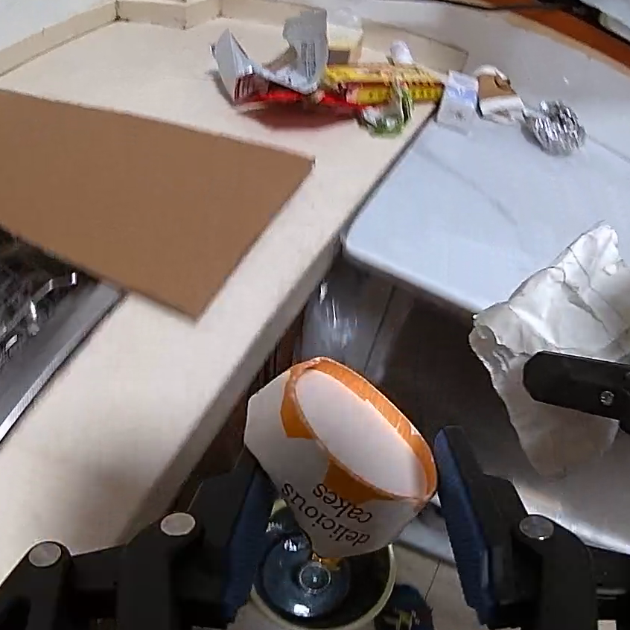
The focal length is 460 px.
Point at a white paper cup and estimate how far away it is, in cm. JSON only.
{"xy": [345, 453], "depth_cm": 9.8}
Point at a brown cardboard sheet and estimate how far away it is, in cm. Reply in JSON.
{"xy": [100, 185], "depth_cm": 28.7}
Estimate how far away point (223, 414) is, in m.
0.236
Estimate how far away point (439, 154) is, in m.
0.397
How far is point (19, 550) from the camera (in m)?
0.151
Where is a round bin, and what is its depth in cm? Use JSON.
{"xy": [323, 580], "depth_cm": 75.1}
